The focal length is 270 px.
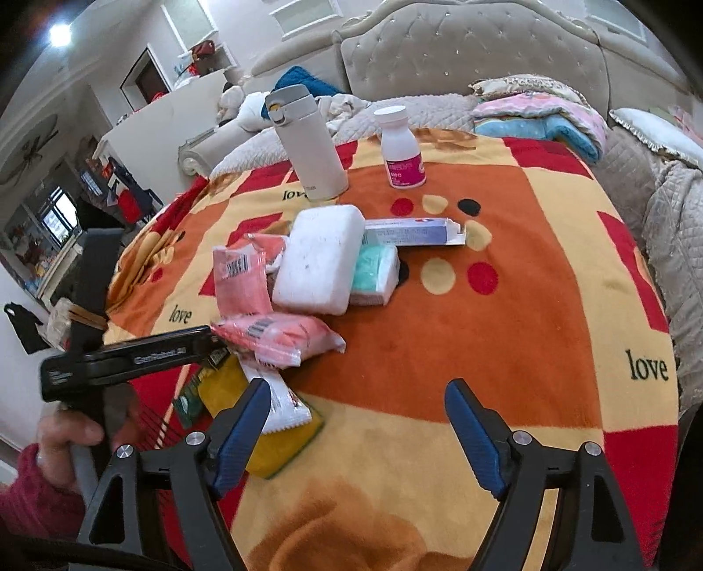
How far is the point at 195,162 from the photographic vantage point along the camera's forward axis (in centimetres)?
128.9

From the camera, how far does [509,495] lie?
50 mm

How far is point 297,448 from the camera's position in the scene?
166 mm

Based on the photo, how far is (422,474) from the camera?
0.14 m

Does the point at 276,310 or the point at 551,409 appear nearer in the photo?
the point at 551,409

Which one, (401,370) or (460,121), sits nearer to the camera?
(401,370)

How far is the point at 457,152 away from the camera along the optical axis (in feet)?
1.12

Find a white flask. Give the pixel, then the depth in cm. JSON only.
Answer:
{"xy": [309, 149], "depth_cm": 29.9}

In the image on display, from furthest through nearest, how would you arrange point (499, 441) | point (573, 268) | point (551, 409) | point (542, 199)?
point (542, 199), point (573, 268), point (551, 409), point (499, 441)

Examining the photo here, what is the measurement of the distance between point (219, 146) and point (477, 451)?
1.90m

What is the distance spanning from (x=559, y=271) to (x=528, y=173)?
187mm

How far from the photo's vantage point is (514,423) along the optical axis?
13.8 cm

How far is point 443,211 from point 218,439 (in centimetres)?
28.5

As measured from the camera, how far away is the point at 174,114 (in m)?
1.12

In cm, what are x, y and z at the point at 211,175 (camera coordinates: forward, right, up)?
(129.7, -84.4, 81.1)

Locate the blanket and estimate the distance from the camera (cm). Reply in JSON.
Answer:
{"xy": [527, 330], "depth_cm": 16.9}

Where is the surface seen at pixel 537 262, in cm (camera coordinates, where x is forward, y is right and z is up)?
(19.5, 16.0, 4.3)

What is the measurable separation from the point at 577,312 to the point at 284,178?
0.50m

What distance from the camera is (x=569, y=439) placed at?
0.12 m
